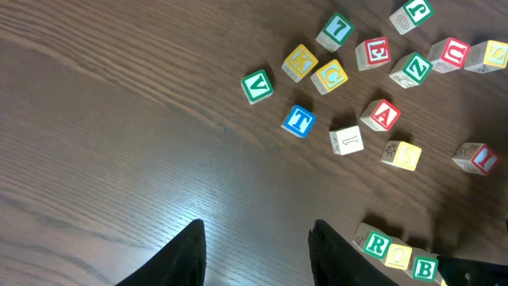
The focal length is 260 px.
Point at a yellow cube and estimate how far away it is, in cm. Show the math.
Position in the image: (329, 78)
Edge pixels: (316, 86), (342, 69)
Span in pixels = sqrt((342 - 316)^2 + (86 - 69)^2) = 31 px
True span: about 3.6 cm
Distance from the camera = focal length * true span / span in pixels = 260 * 3.6 / 31 = 30.2 cm
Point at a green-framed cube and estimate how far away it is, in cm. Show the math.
Position in the image: (256, 84)
Edge pixels: (244, 93), (269, 80)
Span in pixels = sqrt((269 - 244)^2 + (93 - 80)^2) = 28 px
True span: about 3.3 cm
Distance from the camera = focal length * true span / span in pixels = 260 * 3.3 / 28 = 30.6 cm
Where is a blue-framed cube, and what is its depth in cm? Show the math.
Position in the image: (300, 118)
Edge pixels: (287, 115), (311, 128)
Span in pixels = sqrt((311 - 287)^2 + (128 - 115)^2) = 27 px
True span: about 3.2 cm
Distance from the camera = focal length * true span / span in pixels = 260 * 3.2 / 27 = 30.8 cm
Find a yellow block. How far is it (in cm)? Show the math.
Position in the image: (406, 159)
Edge pixels: (403, 167), (411, 145)
Span in pixels = sqrt((411 - 403)^2 + (167 - 145)^2) = 23 px
True span: about 2.9 cm
Distance from the camera = focal length * true span / span in pixels = 260 * 2.9 / 23 = 32.8 cm
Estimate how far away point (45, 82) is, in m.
0.324
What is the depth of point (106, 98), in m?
0.328
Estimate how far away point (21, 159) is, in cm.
32.7
